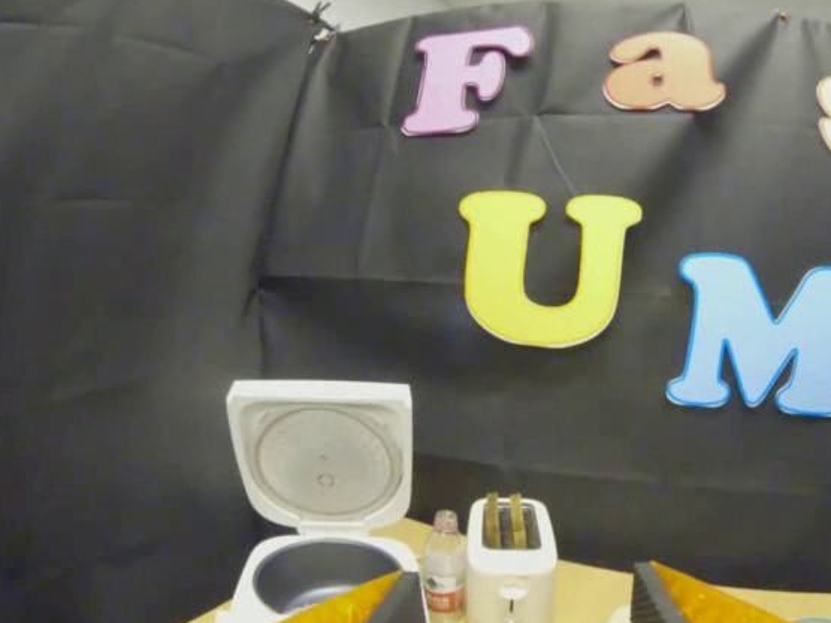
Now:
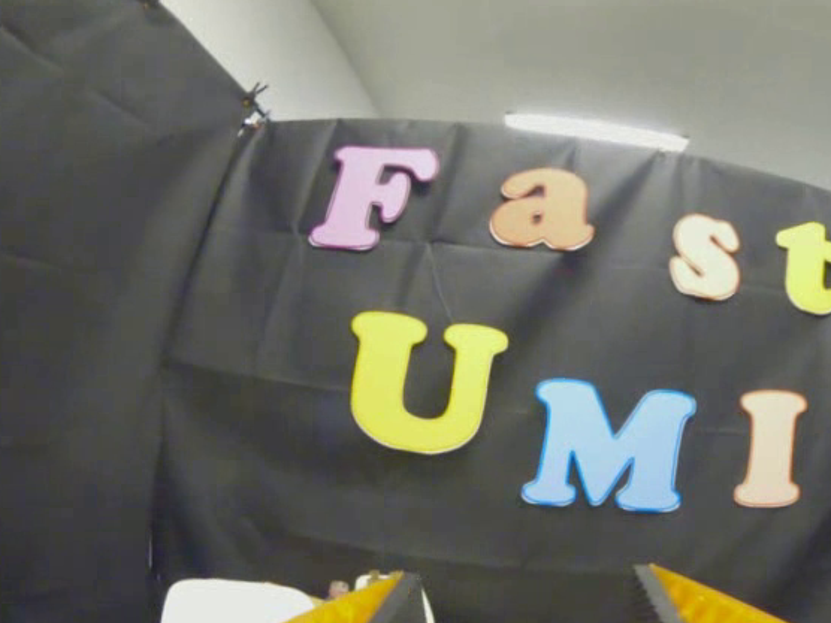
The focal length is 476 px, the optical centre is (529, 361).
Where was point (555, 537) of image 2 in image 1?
[706, 446]
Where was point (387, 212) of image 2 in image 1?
[484, 92]
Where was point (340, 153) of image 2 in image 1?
[421, 44]
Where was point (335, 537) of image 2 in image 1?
[456, 453]
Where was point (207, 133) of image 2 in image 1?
[272, 52]
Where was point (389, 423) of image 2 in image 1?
[510, 315]
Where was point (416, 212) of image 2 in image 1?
[516, 88]
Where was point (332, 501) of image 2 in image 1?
[450, 409]
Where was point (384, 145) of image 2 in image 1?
[469, 29]
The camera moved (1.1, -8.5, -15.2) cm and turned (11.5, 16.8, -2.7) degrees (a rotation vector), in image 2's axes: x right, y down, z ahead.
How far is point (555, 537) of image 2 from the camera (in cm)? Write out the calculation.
Match in image 1: (706, 446)
Lens distortion: too large to triangulate
Estimated depth ≈ 102.6 cm
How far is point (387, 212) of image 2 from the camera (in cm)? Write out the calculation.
Match in image 1: (484, 92)
Lens distortion: too large to triangulate
Estimated depth ≈ 114.9 cm
